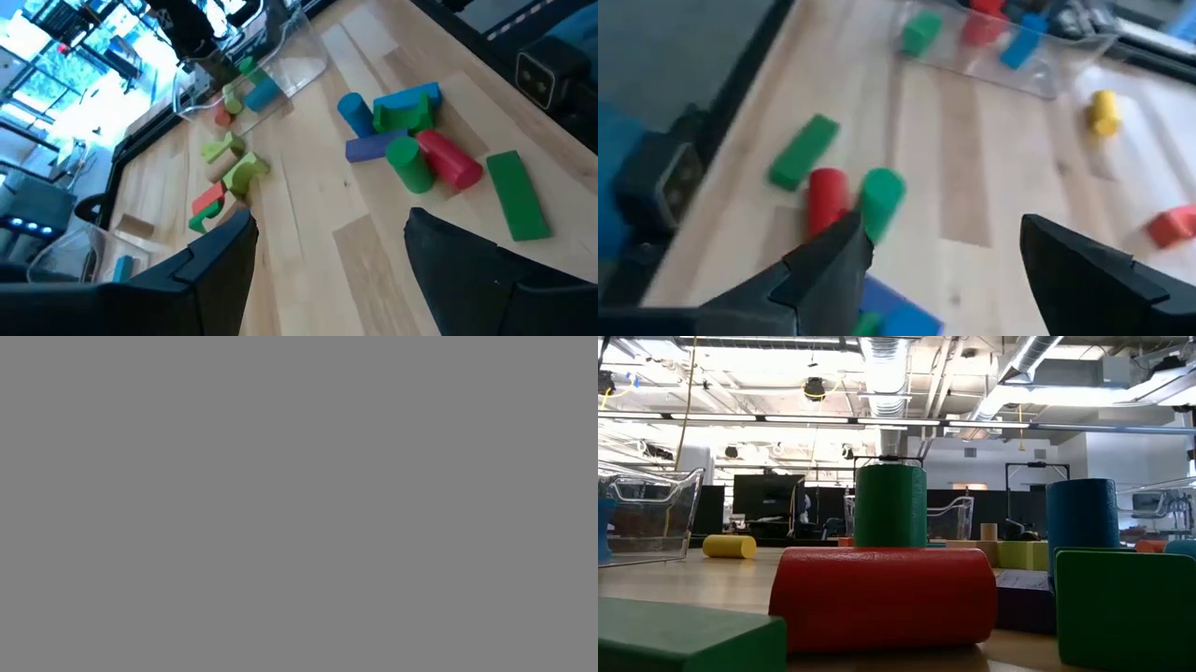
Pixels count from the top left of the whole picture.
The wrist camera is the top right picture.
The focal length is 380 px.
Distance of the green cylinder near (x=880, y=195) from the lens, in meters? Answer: The depth is 0.25 meters.
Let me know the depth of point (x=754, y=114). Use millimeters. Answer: Point (x=754, y=114) sits about 339 millimeters away.
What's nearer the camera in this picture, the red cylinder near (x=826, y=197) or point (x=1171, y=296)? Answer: Point (x=1171, y=296) is closest.
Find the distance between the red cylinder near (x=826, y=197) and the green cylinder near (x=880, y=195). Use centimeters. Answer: My estimate is 5 centimeters.
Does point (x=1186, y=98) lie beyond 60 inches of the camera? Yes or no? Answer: no
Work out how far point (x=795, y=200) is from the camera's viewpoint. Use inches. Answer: Depth: 12 inches.
